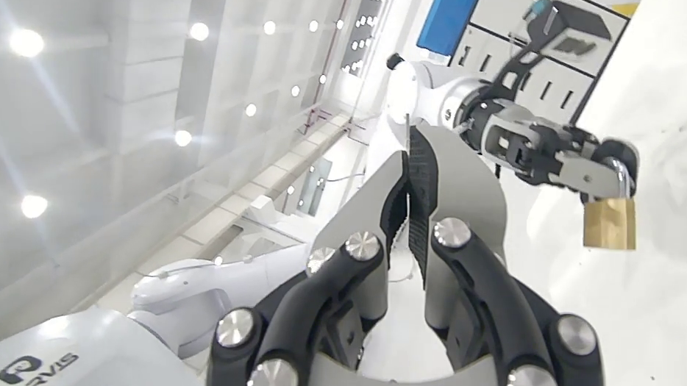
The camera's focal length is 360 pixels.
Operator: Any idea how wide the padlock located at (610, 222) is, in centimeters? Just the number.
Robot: 3.4
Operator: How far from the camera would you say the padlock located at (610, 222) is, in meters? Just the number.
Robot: 0.226
